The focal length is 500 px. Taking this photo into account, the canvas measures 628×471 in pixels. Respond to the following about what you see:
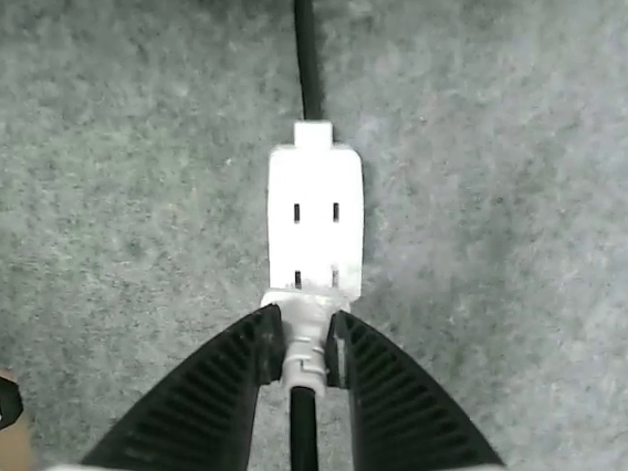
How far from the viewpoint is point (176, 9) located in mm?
148

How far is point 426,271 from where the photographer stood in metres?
0.185

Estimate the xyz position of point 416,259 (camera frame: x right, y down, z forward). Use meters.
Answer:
(0.038, 0.009, 0.183)

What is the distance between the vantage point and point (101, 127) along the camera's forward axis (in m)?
0.160

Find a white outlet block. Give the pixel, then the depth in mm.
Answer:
(316, 228), 152 mm

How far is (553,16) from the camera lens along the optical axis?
15.4 cm

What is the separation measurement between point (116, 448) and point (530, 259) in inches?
6.14

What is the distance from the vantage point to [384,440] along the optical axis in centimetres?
8.8

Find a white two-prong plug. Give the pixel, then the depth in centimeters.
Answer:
(302, 320), 14.0 centimeters

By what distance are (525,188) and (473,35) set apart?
56 millimetres

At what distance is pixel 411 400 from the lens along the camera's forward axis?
0.314ft

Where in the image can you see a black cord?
(304,441)

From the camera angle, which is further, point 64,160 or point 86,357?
point 86,357

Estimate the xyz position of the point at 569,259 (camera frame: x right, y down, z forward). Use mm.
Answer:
(98, 9, 186)

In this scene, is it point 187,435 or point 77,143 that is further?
point 77,143

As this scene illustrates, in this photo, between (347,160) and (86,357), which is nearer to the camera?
(347,160)

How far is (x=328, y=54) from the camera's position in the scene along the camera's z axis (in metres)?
0.155

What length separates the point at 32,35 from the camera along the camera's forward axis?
149 millimetres

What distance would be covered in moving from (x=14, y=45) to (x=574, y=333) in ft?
0.725
